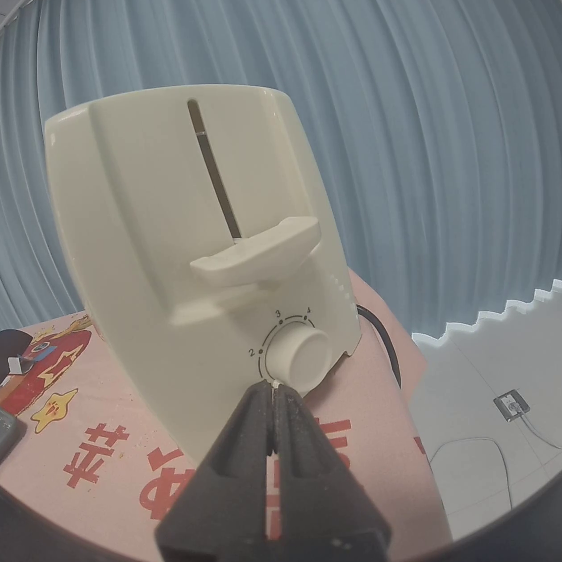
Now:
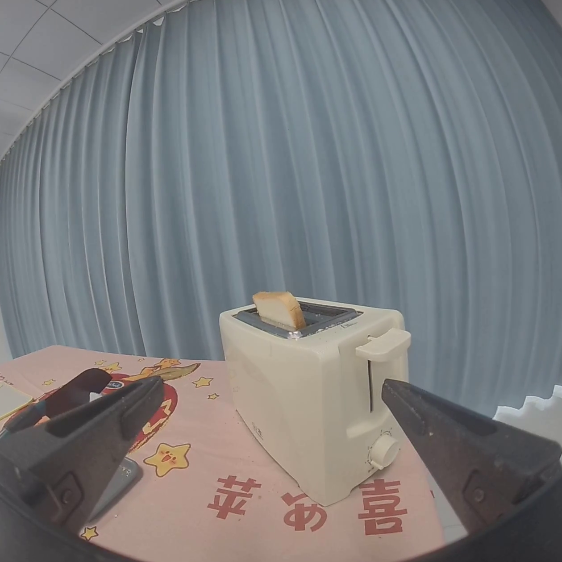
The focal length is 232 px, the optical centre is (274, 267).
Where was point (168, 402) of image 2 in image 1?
[79, 348]
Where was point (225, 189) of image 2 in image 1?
hidden
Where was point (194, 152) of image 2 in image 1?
[107, 87]
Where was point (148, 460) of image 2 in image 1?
[35, 415]
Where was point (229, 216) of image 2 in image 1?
hidden
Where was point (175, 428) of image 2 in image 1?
[73, 373]
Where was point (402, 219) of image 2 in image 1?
[348, 113]
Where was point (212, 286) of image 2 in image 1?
hidden
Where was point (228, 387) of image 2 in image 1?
hidden
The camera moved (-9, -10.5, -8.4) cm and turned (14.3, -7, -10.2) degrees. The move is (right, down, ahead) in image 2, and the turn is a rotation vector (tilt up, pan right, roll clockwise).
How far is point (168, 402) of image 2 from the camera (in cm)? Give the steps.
Match in image 1: (79, 348)
Lens distortion: too large to triangulate
Estimated depth ≈ 35.7 cm
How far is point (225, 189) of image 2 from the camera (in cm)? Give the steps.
Match in image 1: hidden, so can't triangulate
Estimated depth ≈ 99.9 cm
